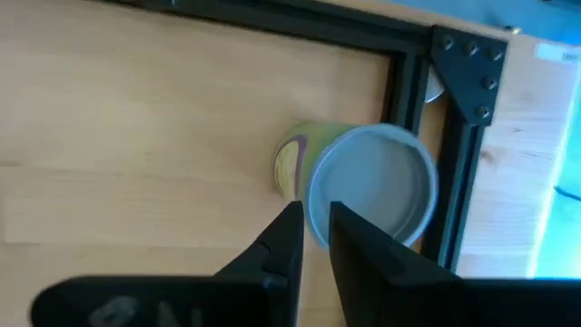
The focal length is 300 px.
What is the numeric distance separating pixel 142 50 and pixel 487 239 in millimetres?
279

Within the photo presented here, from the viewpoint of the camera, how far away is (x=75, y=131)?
171 mm

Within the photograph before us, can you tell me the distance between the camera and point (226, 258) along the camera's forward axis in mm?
203

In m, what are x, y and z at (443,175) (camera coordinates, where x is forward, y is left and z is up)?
(0.207, -0.108, -0.010)

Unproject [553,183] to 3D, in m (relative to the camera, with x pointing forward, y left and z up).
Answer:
(0.240, -0.216, -0.017)

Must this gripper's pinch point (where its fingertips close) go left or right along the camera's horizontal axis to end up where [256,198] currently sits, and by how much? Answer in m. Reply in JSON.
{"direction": "left", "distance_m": 0.034}

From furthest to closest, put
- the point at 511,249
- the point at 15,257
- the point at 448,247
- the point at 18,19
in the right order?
the point at 511,249 > the point at 448,247 > the point at 15,257 > the point at 18,19

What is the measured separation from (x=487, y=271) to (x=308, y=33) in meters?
0.23

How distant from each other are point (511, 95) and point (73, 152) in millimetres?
298

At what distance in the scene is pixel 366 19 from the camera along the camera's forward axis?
0.18 metres

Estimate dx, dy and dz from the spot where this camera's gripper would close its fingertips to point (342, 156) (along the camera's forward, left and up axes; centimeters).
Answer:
(2.0, -1.2, 2.1)

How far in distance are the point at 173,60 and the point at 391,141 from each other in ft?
0.44

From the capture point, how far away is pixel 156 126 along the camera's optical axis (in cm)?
18.0

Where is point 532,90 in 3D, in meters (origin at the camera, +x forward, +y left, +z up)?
(0.218, -0.181, 0.053)

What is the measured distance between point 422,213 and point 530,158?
0.509ft

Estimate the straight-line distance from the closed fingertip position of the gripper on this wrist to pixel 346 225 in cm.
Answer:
2.8

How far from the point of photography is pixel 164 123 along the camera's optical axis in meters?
0.18

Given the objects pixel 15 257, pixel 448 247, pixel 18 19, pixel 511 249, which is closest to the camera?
pixel 18 19

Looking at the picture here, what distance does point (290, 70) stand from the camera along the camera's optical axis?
0.622 feet

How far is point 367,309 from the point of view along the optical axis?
0.07 metres

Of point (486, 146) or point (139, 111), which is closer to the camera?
point (139, 111)

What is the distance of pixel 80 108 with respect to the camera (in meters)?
0.17

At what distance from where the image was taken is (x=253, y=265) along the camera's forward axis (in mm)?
59

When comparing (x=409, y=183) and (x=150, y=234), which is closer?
(x=409, y=183)

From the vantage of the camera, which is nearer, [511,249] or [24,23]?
[24,23]

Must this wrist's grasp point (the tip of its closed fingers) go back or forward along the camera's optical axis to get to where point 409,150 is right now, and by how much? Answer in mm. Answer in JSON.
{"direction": "forward", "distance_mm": 25}

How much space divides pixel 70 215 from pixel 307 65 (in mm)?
174
